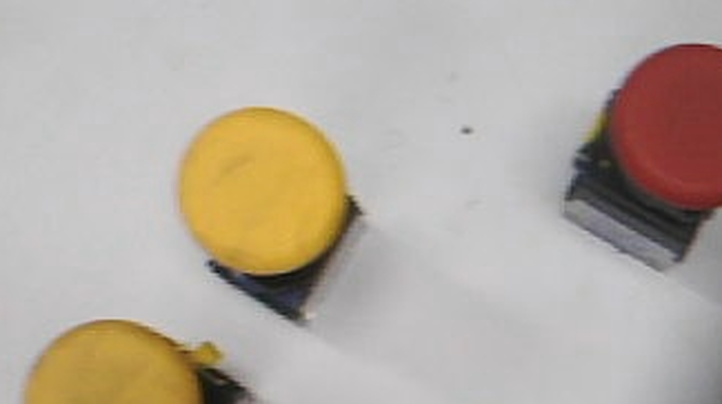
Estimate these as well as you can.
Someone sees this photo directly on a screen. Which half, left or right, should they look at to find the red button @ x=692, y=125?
Right.
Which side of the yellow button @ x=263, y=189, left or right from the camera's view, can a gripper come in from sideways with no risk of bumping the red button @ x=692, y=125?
Left.
